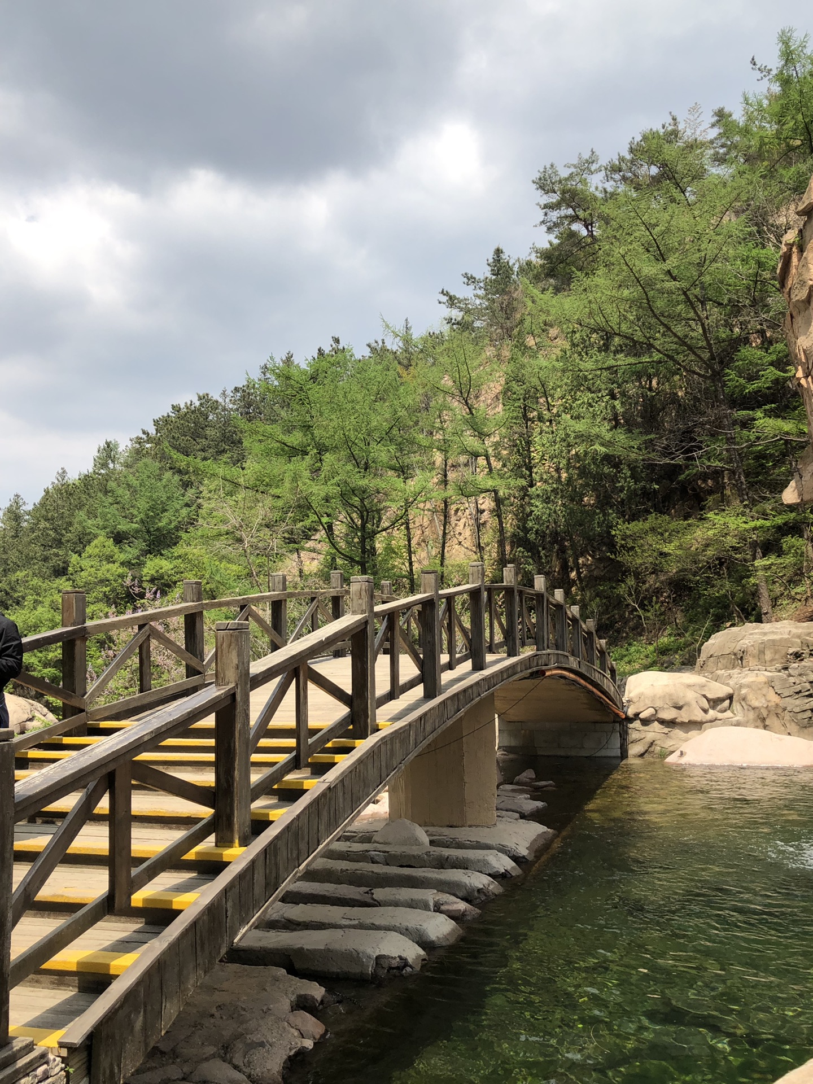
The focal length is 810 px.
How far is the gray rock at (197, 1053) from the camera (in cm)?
538.3
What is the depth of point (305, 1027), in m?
6.125
